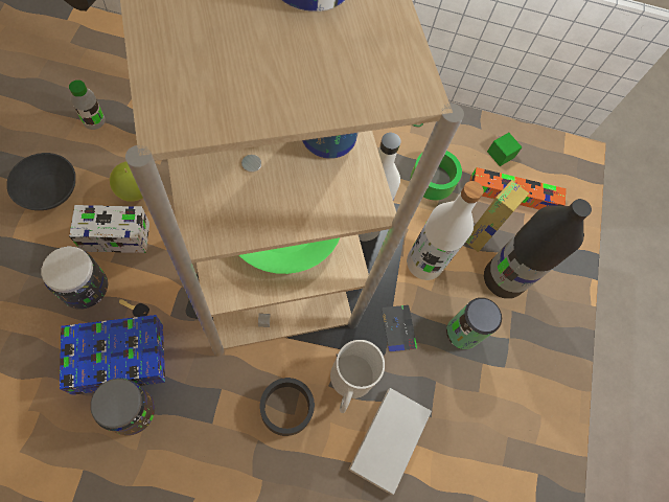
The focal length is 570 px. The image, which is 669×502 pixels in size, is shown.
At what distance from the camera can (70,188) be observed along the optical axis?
3.630 ft

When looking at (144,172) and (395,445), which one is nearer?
(144,172)

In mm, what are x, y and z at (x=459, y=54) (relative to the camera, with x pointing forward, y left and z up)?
(1291, -285, 447)

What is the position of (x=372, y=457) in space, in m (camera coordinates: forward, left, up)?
(0.956, -0.064, -0.349)

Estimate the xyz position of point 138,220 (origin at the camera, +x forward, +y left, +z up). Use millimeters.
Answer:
(1033, 358, 56)

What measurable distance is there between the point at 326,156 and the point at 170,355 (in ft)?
1.752

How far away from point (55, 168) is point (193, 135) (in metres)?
0.822

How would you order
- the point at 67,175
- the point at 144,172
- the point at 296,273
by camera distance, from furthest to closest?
the point at 67,175 → the point at 296,273 → the point at 144,172

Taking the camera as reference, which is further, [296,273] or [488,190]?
[488,190]

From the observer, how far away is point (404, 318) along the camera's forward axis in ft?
3.549

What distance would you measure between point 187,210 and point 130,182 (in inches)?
18.93

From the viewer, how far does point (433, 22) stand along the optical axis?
1227 mm

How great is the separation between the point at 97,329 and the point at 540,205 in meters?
0.897

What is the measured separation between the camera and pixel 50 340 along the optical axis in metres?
1.006

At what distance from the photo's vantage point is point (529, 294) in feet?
3.707

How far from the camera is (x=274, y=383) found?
967 mm

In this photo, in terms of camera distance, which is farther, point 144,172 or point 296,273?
point 296,273

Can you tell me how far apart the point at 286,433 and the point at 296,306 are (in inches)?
9.16

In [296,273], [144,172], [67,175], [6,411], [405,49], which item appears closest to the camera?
[144,172]

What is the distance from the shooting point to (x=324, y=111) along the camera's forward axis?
45.5 cm

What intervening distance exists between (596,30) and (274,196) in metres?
0.861

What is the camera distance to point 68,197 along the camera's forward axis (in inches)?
42.47

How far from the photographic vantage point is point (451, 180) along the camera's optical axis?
1208 mm
